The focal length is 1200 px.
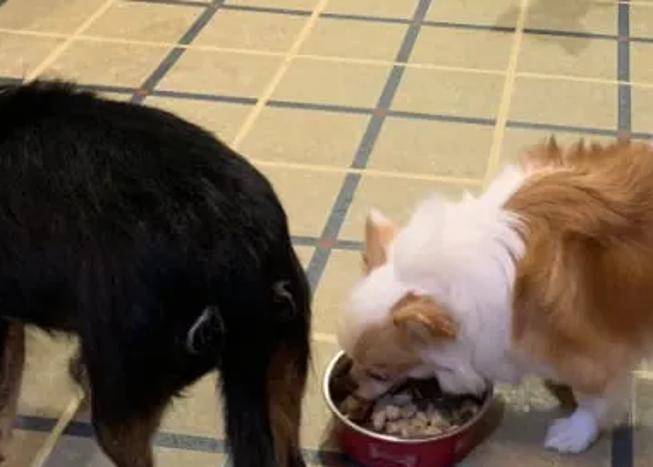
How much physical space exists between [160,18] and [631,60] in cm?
110

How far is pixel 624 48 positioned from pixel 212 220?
176 centimetres

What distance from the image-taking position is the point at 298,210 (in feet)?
6.83

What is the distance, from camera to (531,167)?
1.56 m

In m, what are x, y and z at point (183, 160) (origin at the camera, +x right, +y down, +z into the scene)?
(-0.15, -0.08, 1.24)

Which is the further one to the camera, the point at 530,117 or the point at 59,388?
the point at 530,117

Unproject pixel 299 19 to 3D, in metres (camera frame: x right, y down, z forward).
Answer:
(-0.06, -0.51, 2.83)

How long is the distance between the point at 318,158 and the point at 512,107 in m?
0.47

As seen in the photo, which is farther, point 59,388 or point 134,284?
point 59,388

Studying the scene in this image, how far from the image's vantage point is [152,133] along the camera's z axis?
1.27m

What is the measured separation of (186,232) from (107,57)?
1553mm

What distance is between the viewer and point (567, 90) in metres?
2.52

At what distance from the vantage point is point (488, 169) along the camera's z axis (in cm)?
222

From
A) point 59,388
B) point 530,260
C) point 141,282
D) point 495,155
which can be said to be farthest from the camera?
point 495,155

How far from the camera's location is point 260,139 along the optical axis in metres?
2.30

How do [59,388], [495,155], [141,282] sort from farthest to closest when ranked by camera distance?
[495,155]
[59,388]
[141,282]

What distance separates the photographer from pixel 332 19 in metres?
2.83

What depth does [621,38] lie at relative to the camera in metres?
2.76

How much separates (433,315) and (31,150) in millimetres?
511

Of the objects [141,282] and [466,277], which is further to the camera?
[466,277]

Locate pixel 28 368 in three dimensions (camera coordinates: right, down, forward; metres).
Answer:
(-0.44, 0.20, 1.78)

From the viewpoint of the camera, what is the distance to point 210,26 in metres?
2.80

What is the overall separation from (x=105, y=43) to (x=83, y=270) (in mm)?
1601
